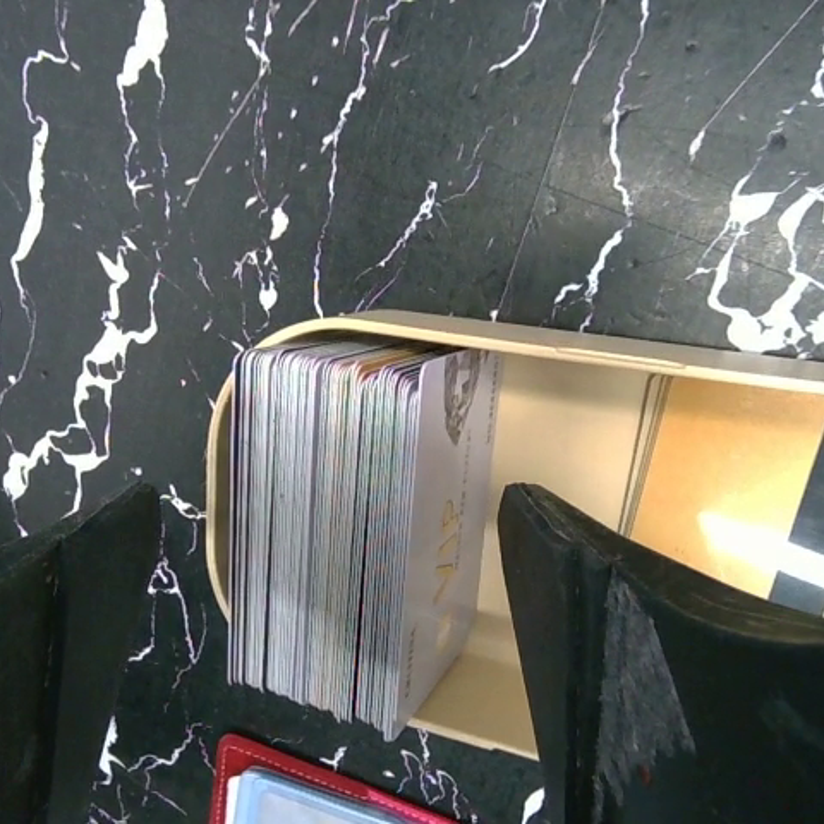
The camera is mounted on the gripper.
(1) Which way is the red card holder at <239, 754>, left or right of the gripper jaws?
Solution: left
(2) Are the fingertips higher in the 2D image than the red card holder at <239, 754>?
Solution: yes
